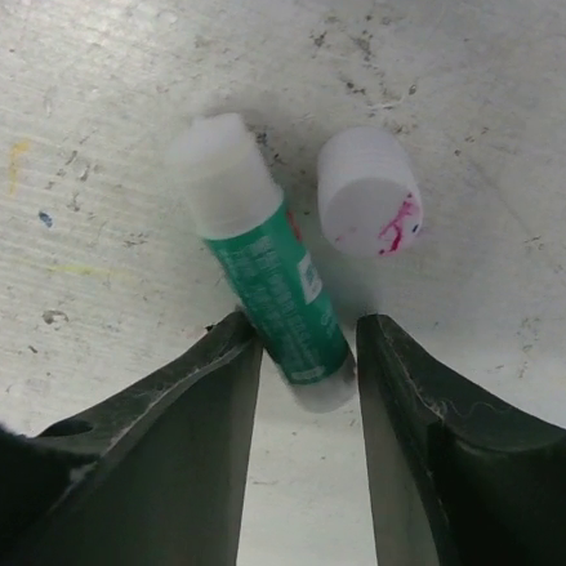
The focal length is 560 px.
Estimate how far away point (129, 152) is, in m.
0.119
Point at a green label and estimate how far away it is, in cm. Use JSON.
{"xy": [263, 257], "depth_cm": 11.6}
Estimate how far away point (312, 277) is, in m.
0.126
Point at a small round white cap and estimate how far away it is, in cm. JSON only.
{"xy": [369, 195], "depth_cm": 10.5}
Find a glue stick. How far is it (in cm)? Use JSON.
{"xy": [244, 221], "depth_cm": 11.1}
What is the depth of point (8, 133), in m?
0.115
